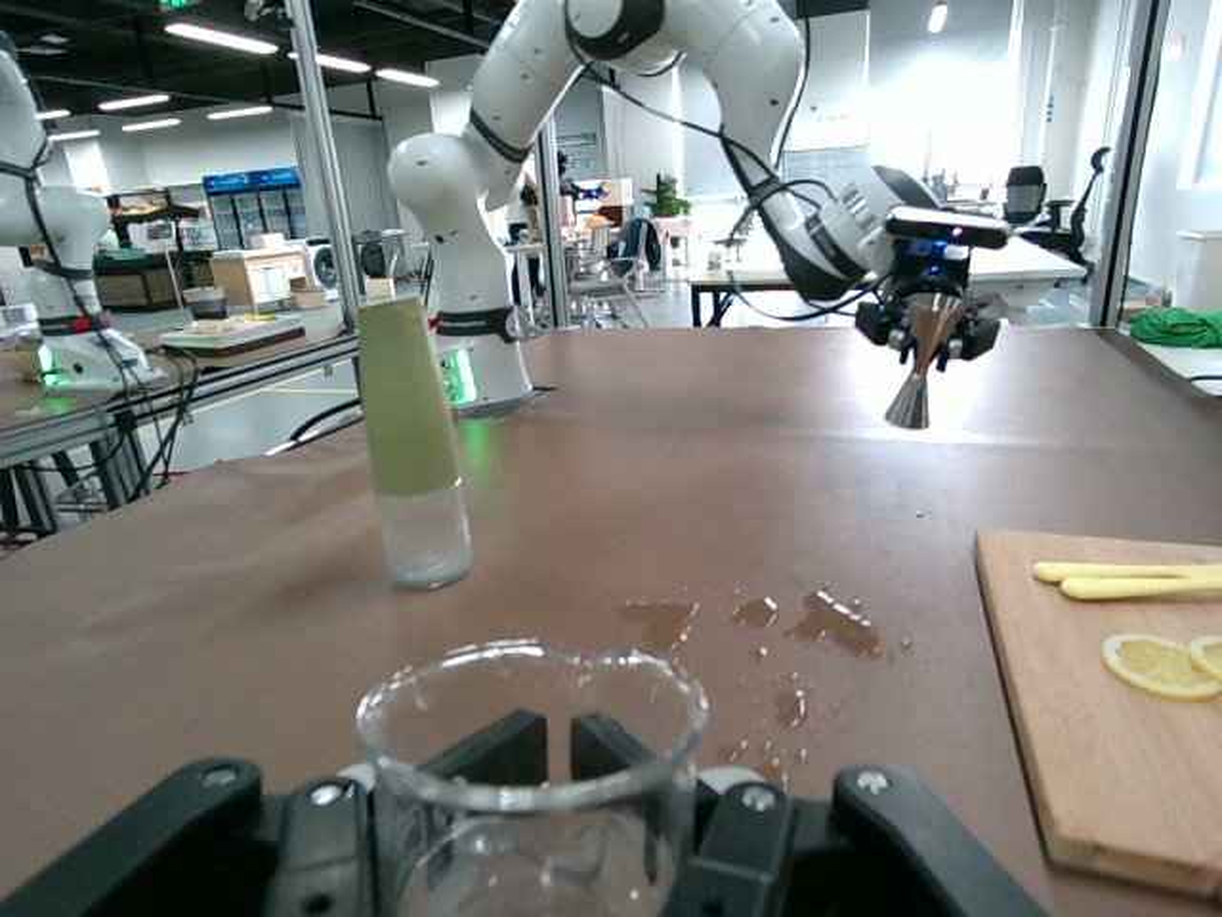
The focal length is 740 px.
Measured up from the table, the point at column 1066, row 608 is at 1.8 cm.
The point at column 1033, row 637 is 1.7 cm above the table.
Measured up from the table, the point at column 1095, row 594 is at 2.3 cm.
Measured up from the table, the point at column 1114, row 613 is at 1.9 cm.
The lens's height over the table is 29.5 cm.
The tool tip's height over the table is 18.5 cm.
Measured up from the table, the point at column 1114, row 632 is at 1.8 cm.
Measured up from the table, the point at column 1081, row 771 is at 1.8 cm.
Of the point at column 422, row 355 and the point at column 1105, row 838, the point at column 1105, row 838 is lower.
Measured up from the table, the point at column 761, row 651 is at 0.0 cm.
